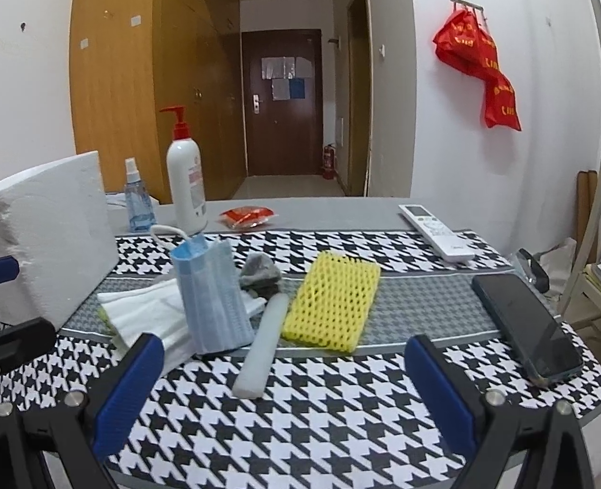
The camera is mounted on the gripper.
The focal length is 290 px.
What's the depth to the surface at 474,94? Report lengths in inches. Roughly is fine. Depth: 44 in.
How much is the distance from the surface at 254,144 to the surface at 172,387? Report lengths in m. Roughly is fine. My estimate is 3.92 m.
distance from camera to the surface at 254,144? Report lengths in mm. It's roughly 3781 mm from the lens.
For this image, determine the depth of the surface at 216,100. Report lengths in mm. Roughly 2332 mm.
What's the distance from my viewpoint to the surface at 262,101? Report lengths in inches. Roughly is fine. Around 139 in.
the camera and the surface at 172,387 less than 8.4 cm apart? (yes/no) no
